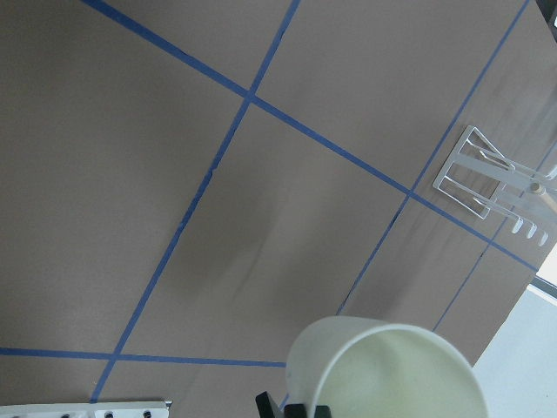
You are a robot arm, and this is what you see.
How far is the surface at (90, 402) from the surface at (16, 135)? Report lengths in centimetres. Roughly 39 cm
The surface at (16, 135): more than 60 cm from the lens or not? No
what depth is the surface at (15, 135) at
Report lengths in centimetres. Roughly 39 cm
farther from camera: the surface at (90, 402) or the surface at (46, 23)? The surface at (90, 402)
So which is further, the surface at (168, 138) or the surface at (519, 77)? The surface at (519, 77)
Tell me how far it is between the surface at (519, 77) and the surface at (168, 138). Report lengths in centimetres. Roughly 69 cm
